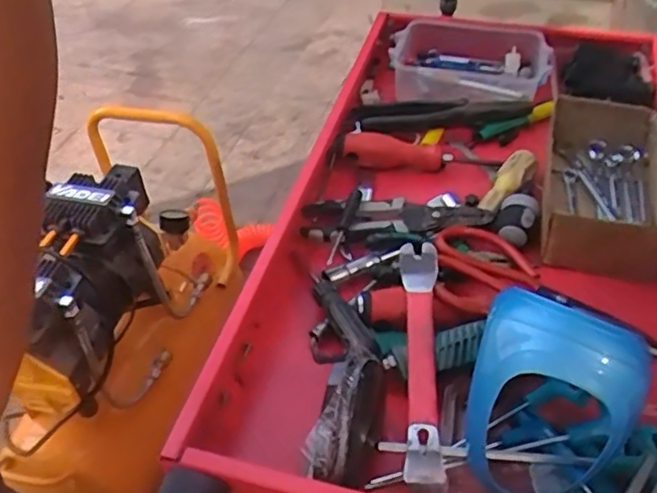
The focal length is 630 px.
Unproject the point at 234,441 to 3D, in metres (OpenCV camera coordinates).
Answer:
(-0.068, 0.142, 0.460)

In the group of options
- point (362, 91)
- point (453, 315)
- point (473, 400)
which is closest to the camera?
point (473, 400)

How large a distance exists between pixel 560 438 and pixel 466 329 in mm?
100

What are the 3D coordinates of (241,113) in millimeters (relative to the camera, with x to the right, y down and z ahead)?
(-262, -398, 1899)

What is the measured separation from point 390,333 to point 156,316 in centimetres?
65.9

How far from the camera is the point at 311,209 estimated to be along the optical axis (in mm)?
633

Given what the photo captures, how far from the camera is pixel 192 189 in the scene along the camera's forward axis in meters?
1.666

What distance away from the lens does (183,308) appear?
1040mm

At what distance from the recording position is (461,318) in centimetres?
49.6

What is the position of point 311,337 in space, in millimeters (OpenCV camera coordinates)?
(-14, 76, 525)

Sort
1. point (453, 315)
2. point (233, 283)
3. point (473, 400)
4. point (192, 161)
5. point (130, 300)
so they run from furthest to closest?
point (192, 161) → point (233, 283) → point (130, 300) → point (453, 315) → point (473, 400)

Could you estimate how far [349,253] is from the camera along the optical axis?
59.0 cm

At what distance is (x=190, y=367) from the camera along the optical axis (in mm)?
992

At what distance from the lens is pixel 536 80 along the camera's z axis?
749mm

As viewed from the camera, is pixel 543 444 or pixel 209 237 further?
pixel 209 237

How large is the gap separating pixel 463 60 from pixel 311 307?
1.414ft

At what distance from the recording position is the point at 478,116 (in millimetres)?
740

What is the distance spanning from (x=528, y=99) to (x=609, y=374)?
439 mm

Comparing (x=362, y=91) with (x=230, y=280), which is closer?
(x=362, y=91)

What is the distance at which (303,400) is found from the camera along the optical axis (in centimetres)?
47.8

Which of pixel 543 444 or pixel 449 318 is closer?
pixel 543 444

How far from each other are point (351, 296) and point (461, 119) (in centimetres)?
29.3

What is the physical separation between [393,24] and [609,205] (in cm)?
37.2
